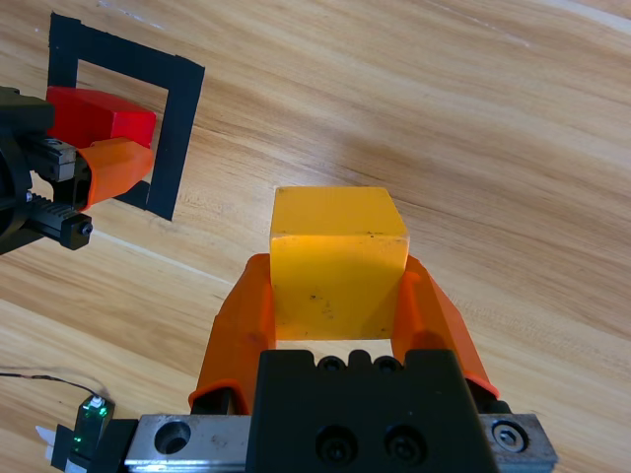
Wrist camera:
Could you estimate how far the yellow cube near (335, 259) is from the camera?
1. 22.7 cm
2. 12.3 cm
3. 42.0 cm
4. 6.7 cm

2

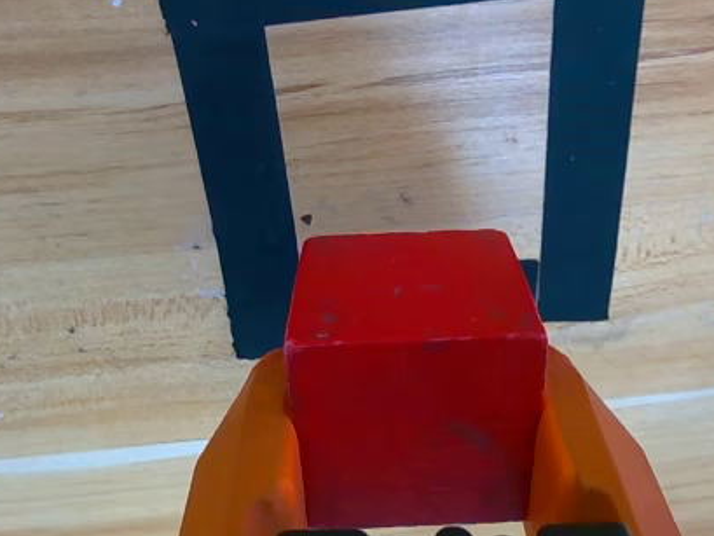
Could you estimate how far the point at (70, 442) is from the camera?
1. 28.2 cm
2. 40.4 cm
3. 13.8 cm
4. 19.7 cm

4

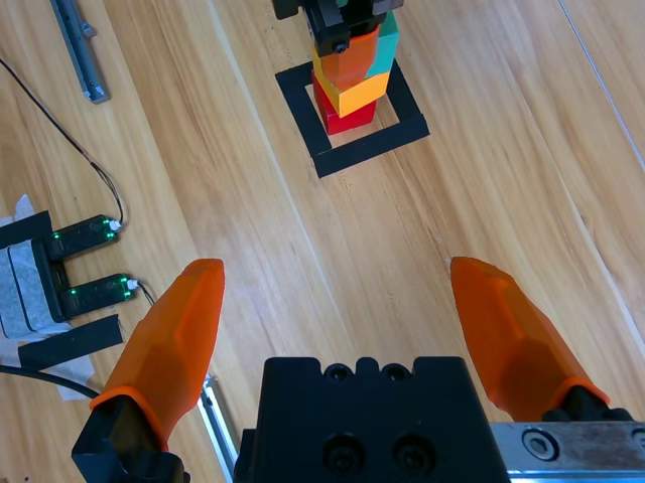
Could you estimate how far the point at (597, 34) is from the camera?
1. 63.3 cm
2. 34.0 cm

2

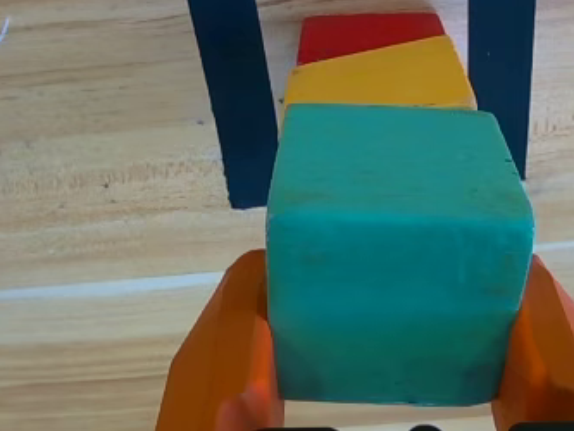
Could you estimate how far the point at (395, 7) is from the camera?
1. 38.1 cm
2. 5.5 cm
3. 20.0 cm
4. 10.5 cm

3

